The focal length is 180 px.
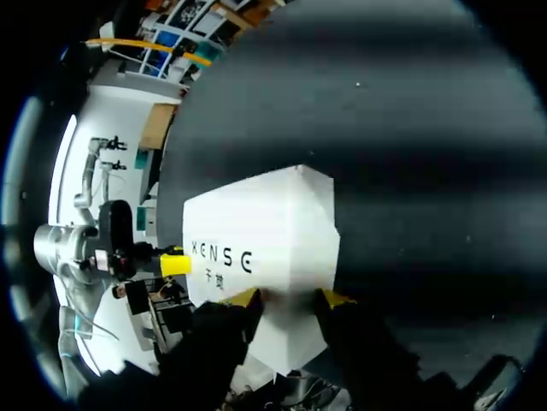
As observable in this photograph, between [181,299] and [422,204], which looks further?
[181,299]

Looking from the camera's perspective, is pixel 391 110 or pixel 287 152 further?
pixel 287 152

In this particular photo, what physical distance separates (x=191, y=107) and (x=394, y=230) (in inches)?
24.23

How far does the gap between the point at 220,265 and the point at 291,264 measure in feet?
0.26

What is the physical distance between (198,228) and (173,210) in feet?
0.97

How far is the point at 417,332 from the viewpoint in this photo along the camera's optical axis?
0.266 feet

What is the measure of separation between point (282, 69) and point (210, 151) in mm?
178

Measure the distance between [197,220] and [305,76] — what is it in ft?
0.67

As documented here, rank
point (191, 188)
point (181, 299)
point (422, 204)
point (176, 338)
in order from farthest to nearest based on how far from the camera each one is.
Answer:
point (176, 338) → point (181, 299) → point (191, 188) → point (422, 204)

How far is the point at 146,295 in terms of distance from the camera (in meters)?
1.36

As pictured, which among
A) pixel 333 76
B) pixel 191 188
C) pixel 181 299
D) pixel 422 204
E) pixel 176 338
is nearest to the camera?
pixel 422 204

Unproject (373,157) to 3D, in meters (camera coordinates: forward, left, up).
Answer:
(0.111, -0.063, 0.044)

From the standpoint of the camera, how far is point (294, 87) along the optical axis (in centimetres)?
16.1

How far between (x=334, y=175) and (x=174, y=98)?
12.374ft

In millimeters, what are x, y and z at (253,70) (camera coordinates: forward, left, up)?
(219, 54, 248)

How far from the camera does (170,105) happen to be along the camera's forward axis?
925mm

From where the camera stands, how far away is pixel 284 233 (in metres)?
0.10

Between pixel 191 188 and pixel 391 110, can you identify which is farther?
pixel 191 188

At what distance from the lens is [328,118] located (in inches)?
5.31

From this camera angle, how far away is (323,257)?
0.382 feet

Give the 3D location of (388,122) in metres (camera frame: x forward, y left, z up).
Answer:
(0.102, -0.076, 0.071)

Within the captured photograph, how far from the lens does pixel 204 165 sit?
283 millimetres

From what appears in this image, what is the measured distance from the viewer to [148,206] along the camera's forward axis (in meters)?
2.10
